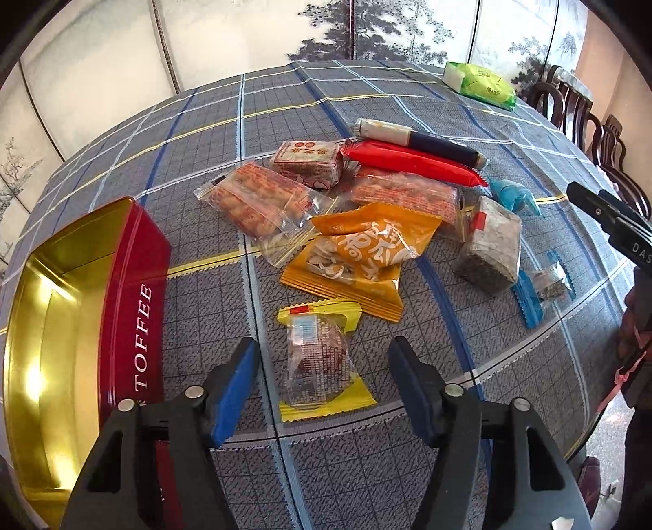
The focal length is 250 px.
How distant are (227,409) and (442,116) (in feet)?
1.22

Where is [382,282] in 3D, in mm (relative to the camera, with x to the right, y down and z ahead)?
(29, 3, 121)

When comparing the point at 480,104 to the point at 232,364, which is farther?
the point at 480,104

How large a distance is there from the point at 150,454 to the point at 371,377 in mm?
103

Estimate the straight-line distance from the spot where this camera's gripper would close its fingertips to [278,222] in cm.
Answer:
7.1

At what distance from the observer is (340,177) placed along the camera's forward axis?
0.569 ft

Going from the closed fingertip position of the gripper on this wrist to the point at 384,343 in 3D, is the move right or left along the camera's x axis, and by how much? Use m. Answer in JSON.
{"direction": "right", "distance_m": 0.032}

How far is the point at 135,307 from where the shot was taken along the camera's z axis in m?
0.11

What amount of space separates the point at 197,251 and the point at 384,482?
0.18 m

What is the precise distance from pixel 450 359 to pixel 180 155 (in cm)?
31.1

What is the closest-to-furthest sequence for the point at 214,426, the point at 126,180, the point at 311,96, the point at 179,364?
the point at 214,426 < the point at 179,364 < the point at 126,180 < the point at 311,96

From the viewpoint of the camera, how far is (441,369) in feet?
0.38

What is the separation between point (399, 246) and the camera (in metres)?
0.12

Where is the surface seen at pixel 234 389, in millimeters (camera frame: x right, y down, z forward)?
(-33, 40, 80)

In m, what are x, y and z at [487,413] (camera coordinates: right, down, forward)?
(0.054, 0.045, 0.061)

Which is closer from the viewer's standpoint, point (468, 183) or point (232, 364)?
point (232, 364)

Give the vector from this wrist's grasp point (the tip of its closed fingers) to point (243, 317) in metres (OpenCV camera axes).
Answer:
(-0.045, -0.012, 0.003)

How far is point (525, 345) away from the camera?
0.12m

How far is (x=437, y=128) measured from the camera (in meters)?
0.24

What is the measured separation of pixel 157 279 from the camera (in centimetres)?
13.4

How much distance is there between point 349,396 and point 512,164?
30.1 centimetres

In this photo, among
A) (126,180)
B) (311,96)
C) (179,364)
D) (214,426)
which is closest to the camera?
(214,426)

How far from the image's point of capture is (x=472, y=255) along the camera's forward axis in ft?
0.40

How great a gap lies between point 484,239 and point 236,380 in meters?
0.14

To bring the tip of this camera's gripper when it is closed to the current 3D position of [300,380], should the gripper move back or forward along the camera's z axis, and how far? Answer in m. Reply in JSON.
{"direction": "back", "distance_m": 0.029}

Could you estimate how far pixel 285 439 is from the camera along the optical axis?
103 mm
